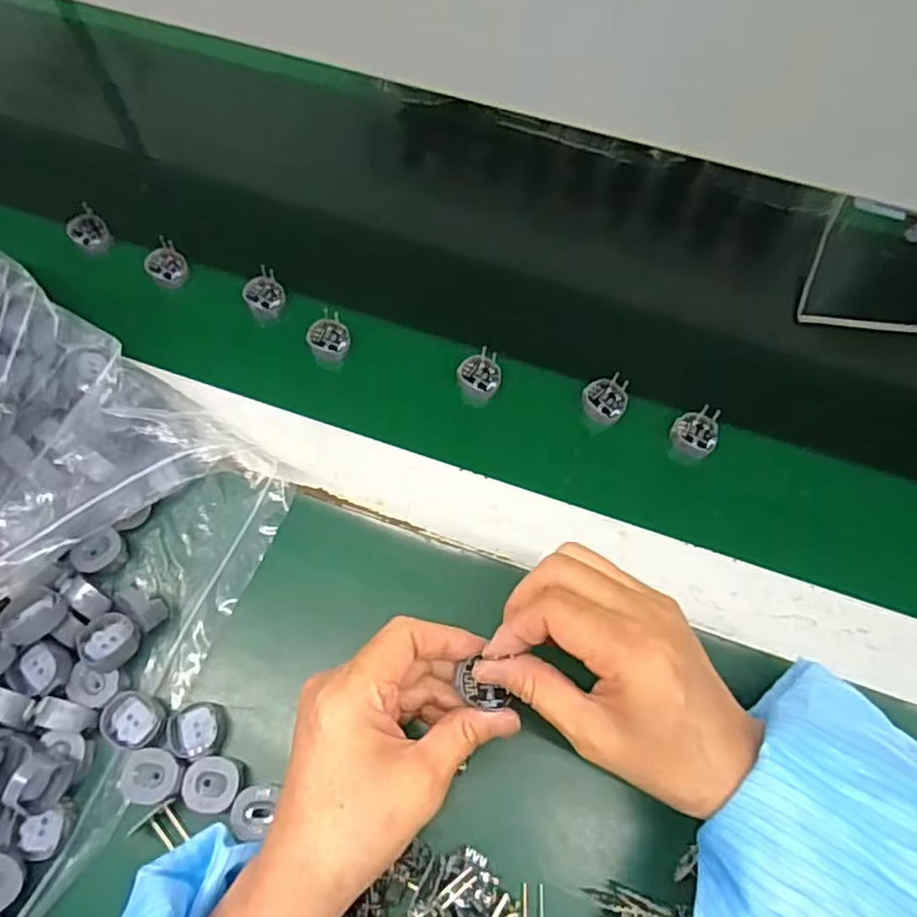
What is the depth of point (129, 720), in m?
0.33
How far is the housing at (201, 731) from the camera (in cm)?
33.8
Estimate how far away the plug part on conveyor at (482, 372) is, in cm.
44.8
